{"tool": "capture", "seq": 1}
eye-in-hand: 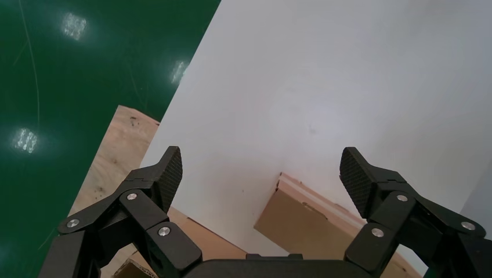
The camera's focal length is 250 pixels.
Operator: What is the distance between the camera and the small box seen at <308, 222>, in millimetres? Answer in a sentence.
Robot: From where the picture was taken, the small box seen at <308, 222> is about 255 millimeters away.
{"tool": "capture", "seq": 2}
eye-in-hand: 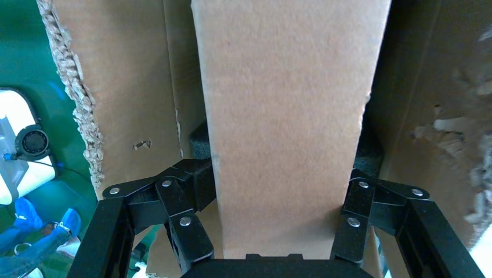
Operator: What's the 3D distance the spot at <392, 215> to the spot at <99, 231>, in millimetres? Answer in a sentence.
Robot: The vector from the spot at <392, 215> to the spot at <99, 231> has a length of 121 millimeters.
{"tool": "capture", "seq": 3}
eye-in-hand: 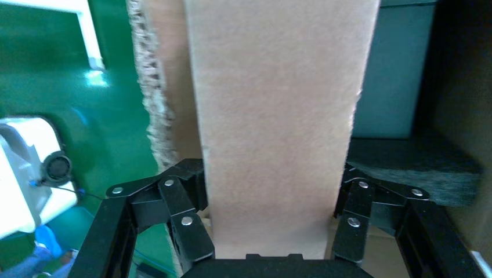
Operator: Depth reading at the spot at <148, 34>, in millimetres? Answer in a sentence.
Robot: Relative to the camera, the spot at <148, 34> sits at a depth of 173 millimeters.
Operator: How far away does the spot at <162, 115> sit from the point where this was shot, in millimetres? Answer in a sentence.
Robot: The spot at <162, 115> appears at a camera distance of 196 millimeters.
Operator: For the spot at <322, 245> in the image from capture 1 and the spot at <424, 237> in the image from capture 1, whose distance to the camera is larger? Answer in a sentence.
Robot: Comparing the spot at <322, 245> in the image from capture 1 with the spot at <424, 237> in the image from capture 1, the object at greater depth is the spot at <322, 245> in the image from capture 1.
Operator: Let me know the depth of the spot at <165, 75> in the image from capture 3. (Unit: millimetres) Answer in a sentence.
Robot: The distance between the lens and the spot at <165, 75> in the image from capture 3 is 184 millimeters.
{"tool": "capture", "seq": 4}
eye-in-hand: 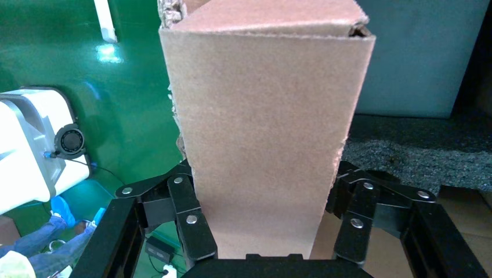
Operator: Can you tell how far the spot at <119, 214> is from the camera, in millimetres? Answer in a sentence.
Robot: The photo places the spot at <119, 214> at a depth of 99 millimeters.
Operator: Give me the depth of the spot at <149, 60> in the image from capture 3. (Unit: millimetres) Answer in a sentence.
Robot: The spot at <149, 60> in the image from capture 3 appears at a camera distance of 182 millimeters.
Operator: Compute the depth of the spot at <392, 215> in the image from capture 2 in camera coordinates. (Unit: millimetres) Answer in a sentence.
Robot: The camera depth at the spot at <392, 215> in the image from capture 2 is 114 millimeters.
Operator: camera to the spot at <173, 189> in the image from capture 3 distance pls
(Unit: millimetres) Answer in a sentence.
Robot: The camera's distance to the spot at <173, 189> in the image from capture 3 comes out to 114 millimeters.
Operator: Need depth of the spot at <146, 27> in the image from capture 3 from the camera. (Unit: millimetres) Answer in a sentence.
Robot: The camera is separated from the spot at <146, 27> in the image from capture 3 by 172 millimeters.
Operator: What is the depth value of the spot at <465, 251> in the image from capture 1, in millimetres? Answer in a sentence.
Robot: The estimated depth of the spot at <465, 251> in the image from capture 1 from the camera is 81 millimeters.
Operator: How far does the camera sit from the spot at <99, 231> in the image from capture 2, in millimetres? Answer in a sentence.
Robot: The z-distance from the camera to the spot at <99, 231> in the image from capture 2 is 89 millimeters.
